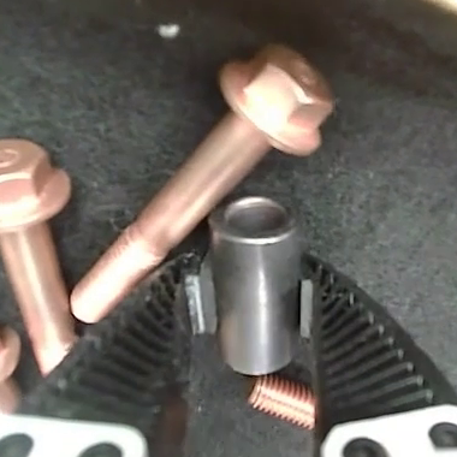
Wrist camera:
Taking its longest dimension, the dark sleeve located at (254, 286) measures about 4.0 cm.
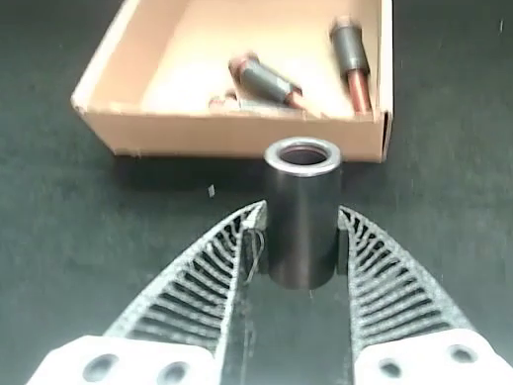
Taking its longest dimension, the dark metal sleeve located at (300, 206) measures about 4.1 cm.
